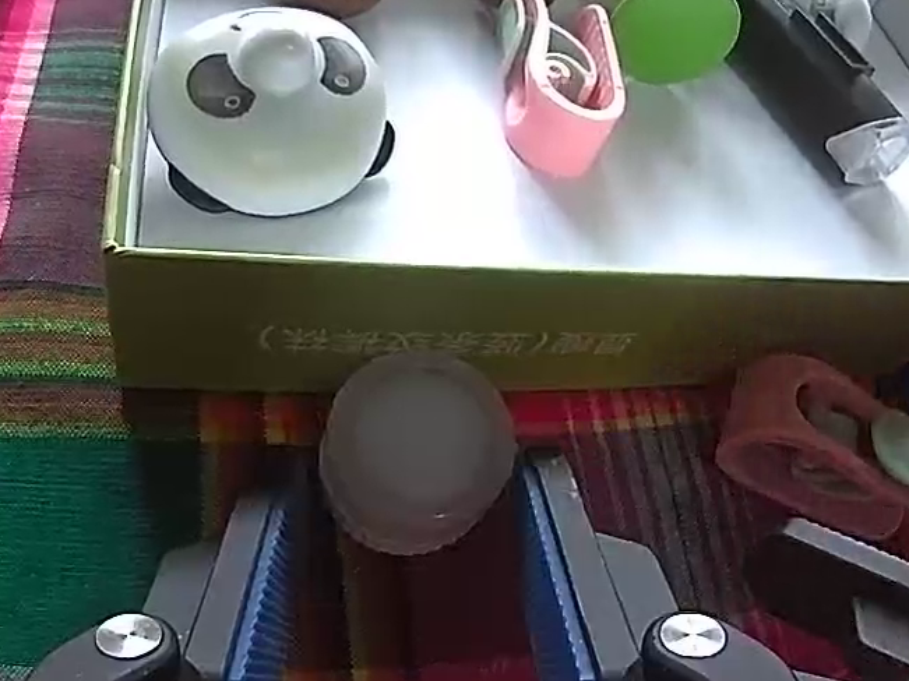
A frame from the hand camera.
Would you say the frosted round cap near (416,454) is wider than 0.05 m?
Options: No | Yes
No
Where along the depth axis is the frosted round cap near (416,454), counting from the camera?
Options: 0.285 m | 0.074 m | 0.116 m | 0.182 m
0.116 m
